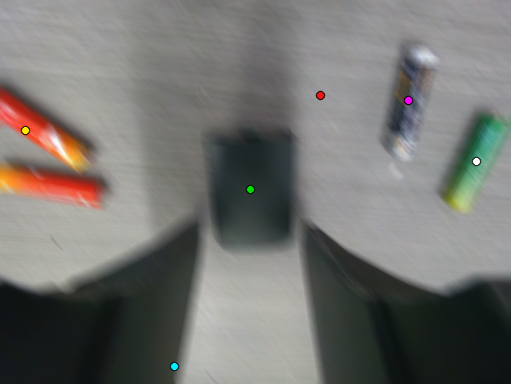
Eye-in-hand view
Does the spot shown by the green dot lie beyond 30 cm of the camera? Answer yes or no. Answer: No
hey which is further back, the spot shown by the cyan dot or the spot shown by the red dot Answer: The spot shown by the red dot
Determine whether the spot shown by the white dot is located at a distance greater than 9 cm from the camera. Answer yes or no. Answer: Yes
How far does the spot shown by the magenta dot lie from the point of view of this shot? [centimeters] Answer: 12.3 cm
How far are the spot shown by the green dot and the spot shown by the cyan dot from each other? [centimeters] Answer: 7.4 cm
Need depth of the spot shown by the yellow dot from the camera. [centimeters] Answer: 12.0 cm
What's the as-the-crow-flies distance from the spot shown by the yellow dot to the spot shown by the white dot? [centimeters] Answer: 18.8 cm
